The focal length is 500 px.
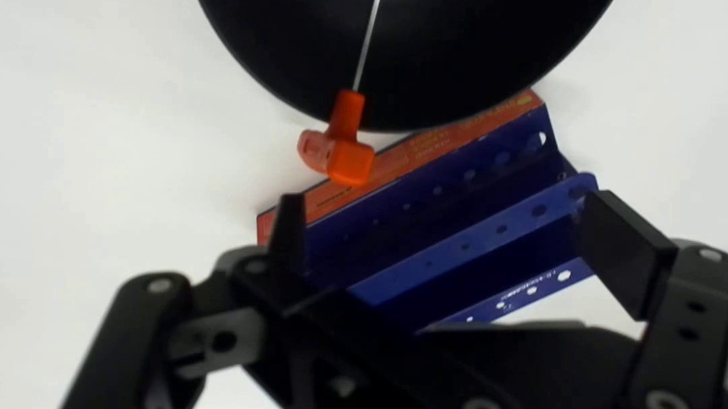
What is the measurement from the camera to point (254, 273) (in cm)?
10.7

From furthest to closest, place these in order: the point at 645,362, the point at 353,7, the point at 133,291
the point at 353,7, the point at 133,291, the point at 645,362

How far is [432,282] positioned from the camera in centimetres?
30.9

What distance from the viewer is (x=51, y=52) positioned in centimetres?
26.2

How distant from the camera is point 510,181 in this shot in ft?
0.910

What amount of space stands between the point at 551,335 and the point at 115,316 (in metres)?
0.080

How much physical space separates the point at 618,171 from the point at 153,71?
320 mm

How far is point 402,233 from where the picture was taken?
0.288 meters

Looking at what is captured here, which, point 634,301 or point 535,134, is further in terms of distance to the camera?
point 535,134

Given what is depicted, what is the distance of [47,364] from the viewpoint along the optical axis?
0.395 meters

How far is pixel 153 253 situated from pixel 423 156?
0.198m

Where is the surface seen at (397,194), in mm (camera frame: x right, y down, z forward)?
(20, -6, 296)

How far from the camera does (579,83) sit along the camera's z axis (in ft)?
1.032

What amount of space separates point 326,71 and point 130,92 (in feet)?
0.389

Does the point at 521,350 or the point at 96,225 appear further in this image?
the point at 96,225

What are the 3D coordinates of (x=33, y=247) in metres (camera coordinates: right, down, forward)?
(-0.218, 0.028, 0.330)

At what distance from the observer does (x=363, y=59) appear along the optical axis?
0.850 feet

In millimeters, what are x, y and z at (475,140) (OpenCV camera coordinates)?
(64, -37, 283)

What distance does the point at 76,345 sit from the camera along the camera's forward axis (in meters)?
0.387

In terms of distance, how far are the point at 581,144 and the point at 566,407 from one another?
0.992 ft

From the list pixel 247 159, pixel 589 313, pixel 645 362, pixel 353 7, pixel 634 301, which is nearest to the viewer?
pixel 645 362

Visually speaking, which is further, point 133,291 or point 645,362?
point 133,291

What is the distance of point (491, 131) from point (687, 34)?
0.480 feet
